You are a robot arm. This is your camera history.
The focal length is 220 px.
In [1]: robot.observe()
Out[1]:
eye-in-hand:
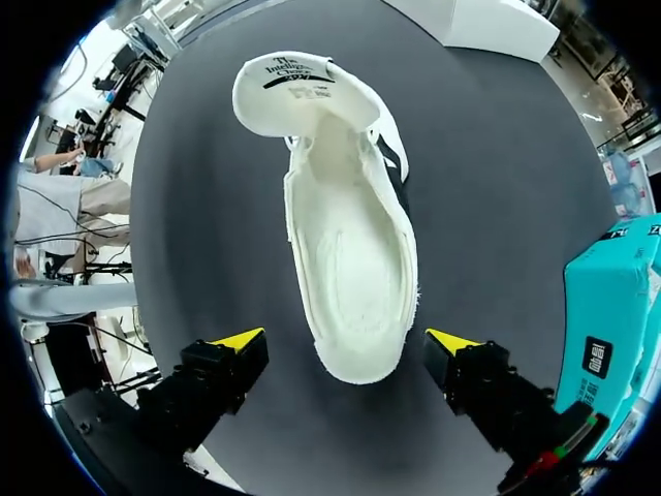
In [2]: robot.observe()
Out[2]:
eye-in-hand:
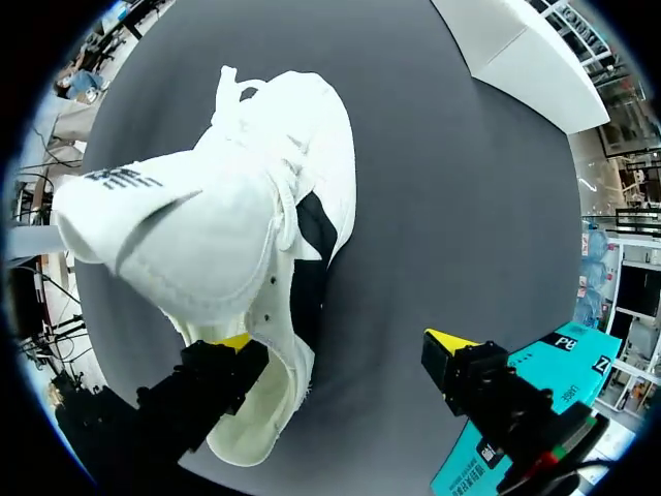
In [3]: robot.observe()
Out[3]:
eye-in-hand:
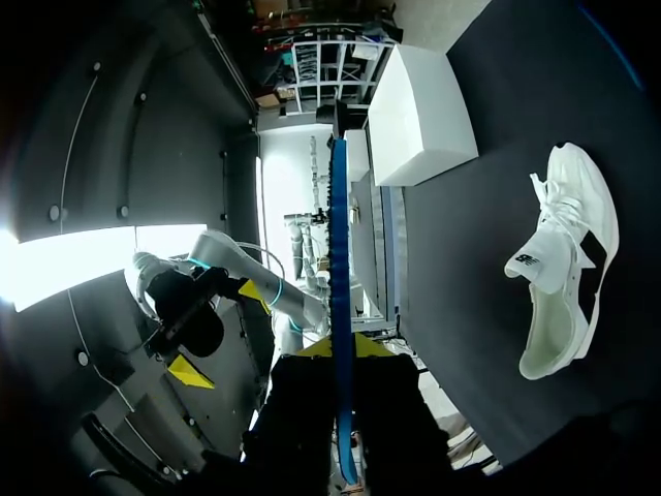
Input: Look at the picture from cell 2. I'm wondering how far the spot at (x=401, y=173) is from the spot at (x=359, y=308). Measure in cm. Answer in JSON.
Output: {"result_cm": 13.2}
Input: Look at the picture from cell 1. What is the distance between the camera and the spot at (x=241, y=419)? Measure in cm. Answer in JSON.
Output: {"result_cm": 22.7}
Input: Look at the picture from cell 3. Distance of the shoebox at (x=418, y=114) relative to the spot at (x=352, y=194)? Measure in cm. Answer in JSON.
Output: {"result_cm": 186.8}
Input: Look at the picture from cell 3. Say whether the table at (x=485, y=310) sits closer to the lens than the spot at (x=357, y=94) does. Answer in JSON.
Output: {"result": true}
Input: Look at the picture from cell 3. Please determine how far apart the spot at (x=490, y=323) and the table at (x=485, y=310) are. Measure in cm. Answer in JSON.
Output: {"result_cm": 3.2}
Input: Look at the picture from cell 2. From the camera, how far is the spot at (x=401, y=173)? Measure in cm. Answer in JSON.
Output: {"result_cm": 19.0}
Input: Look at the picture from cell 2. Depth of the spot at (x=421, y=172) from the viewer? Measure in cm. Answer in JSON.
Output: {"result_cm": 19.2}
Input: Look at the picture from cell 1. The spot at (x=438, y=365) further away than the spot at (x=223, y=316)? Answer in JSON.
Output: {"result": false}
